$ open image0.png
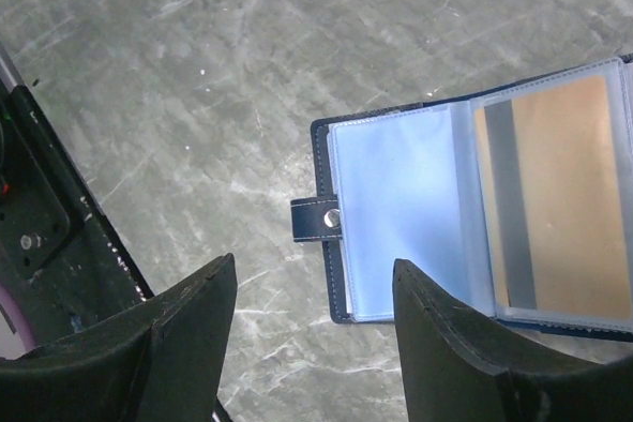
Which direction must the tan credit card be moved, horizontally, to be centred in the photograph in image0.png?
left
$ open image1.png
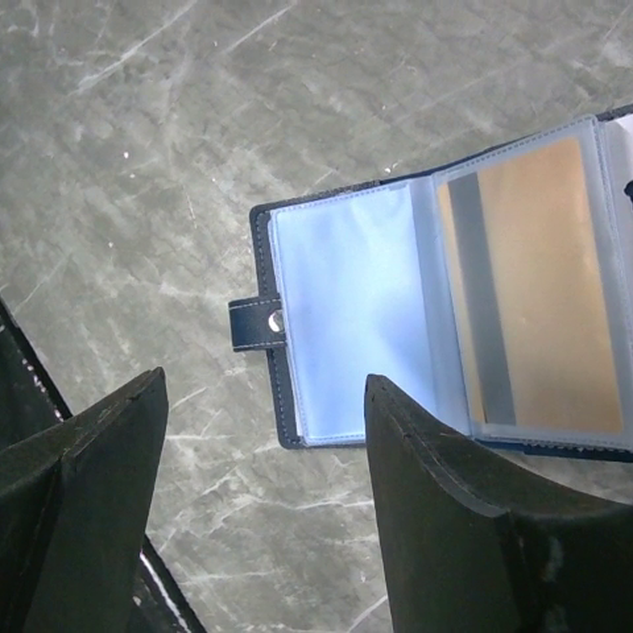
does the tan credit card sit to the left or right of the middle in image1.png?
right
